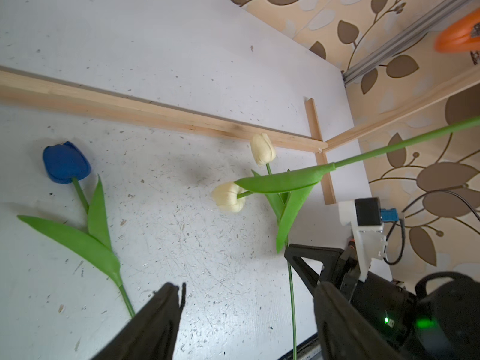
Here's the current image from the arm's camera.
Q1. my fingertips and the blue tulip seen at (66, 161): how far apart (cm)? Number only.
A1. 23.7

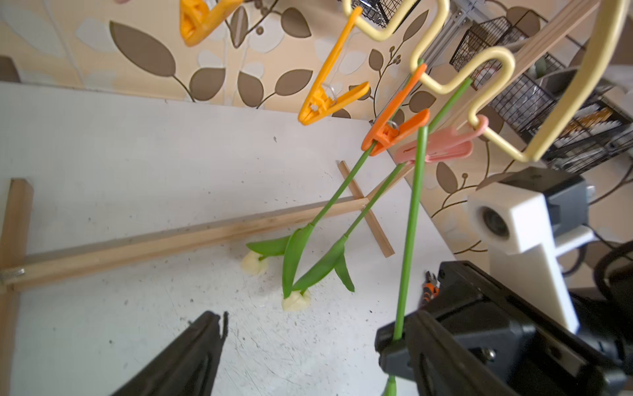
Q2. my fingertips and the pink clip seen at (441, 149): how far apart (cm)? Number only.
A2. 15.4

